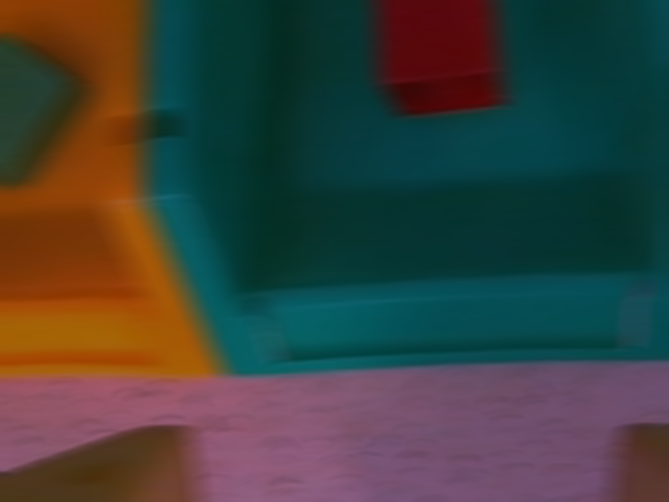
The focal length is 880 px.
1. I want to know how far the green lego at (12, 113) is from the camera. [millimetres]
~276 millimetres
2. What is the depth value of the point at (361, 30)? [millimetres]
~266 millimetres
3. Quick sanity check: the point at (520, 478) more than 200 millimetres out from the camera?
yes
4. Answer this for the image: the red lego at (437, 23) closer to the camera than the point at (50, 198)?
yes
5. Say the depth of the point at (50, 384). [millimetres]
~286 millimetres
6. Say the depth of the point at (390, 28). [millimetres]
~230 millimetres
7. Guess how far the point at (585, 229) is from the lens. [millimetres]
~244 millimetres
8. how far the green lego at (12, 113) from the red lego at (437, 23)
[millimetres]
~138 millimetres
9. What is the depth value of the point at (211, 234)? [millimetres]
~205 millimetres
